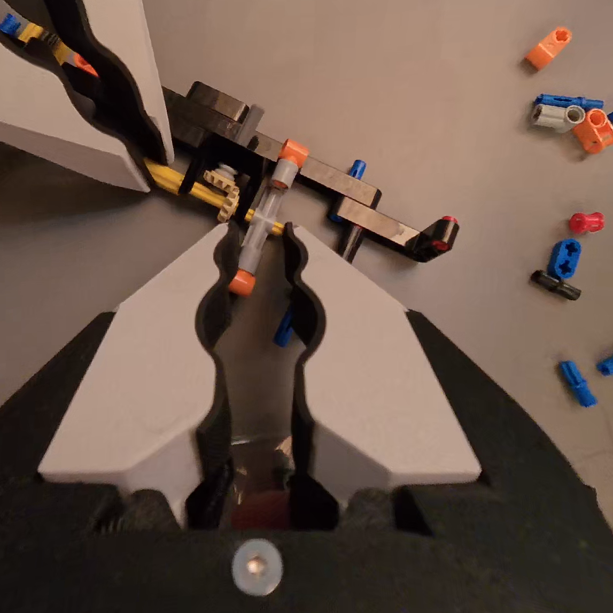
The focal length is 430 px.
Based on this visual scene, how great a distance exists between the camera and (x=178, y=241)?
0.488ft

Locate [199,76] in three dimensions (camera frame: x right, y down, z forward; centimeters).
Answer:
(-4.1, -8.8, 15.3)

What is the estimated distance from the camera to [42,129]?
9.8cm

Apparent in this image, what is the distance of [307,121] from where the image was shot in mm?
158

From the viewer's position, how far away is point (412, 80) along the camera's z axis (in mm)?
166

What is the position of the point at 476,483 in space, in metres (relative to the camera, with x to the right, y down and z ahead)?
(0.024, 0.025, 0.068)

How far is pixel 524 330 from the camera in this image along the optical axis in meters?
0.166

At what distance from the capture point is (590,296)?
0.561ft

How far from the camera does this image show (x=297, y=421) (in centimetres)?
8.3

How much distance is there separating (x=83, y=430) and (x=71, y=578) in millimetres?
23

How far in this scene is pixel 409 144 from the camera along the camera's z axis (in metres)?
0.164

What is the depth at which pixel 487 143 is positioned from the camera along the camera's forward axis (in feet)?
0.554

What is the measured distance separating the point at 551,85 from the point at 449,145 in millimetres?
50

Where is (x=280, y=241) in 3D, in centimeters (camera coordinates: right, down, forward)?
(-1.0, -2.4, 15.4)
